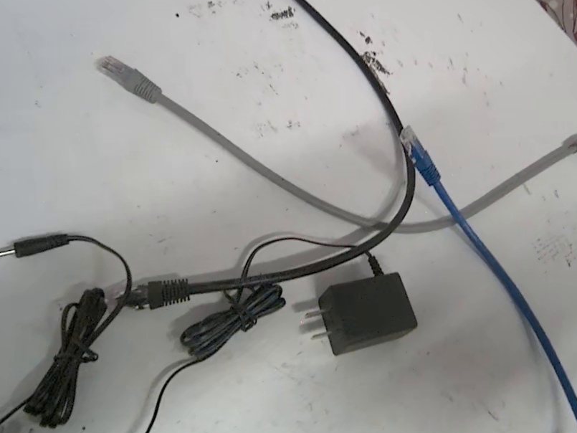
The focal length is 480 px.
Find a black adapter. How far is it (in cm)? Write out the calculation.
Location: (369, 315)
Endpoints: (322, 319), (405, 291)
Span in pixels = sqrt((405 - 322)^2 + (319 - 291)^2) = 88 px
Real span: about 5.4 cm
Depth = focal length * real span / span in pixels = 480 * 5.4 / 88 = 29.5 cm
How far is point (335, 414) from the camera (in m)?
0.277
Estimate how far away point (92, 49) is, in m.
0.345
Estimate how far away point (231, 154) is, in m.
0.339
